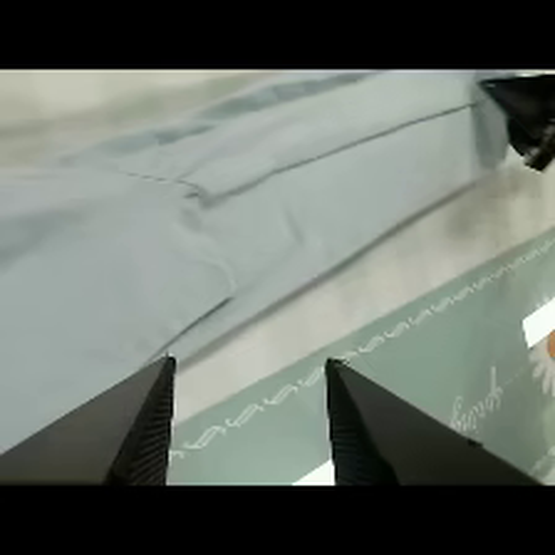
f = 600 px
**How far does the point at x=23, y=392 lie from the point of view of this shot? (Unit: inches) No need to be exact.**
13

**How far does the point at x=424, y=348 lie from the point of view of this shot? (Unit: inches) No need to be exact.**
21

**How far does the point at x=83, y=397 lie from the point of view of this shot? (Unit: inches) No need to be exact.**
14

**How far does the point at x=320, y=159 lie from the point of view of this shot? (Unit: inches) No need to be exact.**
18

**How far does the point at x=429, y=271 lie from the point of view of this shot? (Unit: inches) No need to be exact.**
21

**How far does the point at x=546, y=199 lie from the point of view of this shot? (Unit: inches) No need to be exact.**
26

